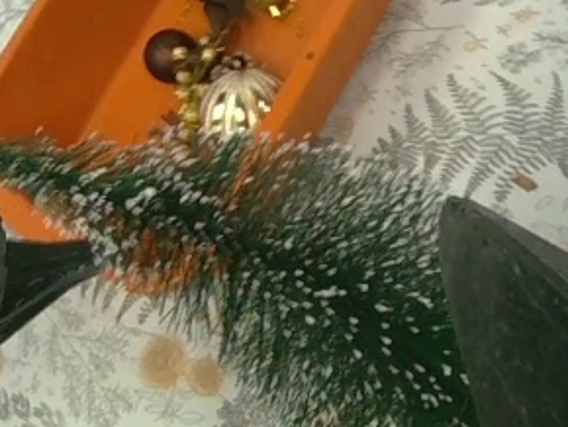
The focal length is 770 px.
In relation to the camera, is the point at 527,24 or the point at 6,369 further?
the point at 6,369

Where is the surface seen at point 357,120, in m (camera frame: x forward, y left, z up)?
(0.588, -0.055, 0.072)

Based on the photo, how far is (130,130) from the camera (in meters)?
0.671

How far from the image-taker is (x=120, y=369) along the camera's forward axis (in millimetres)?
606

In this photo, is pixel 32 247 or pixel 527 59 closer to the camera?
pixel 32 247

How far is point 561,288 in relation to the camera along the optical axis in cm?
10.0

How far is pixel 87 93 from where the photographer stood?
682mm

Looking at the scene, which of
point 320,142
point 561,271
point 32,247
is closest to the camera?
point 561,271

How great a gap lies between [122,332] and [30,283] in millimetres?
303

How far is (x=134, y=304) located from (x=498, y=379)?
1.710ft

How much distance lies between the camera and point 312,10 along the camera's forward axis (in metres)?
0.629

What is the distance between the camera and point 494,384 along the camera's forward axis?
0.411 feet

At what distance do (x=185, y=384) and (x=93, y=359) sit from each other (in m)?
0.089

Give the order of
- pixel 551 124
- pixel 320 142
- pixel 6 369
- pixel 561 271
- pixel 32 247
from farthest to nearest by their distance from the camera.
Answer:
pixel 6 369, pixel 320 142, pixel 551 124, pixel 32 247, pixel 561 271

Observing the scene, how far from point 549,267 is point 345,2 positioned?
0.414 meters

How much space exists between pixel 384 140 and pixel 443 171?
5.2cm

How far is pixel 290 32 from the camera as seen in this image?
2.073 ft

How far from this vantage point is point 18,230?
55.4 cm

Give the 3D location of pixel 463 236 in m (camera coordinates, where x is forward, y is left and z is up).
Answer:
(0.138, -0.031, -0.004)

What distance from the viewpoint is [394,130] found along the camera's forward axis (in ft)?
1.878

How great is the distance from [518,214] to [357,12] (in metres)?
0.174

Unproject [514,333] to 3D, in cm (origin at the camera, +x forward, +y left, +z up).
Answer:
(11.6, -3.3, -1.7)

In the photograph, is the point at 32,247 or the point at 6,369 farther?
the point at 6,369
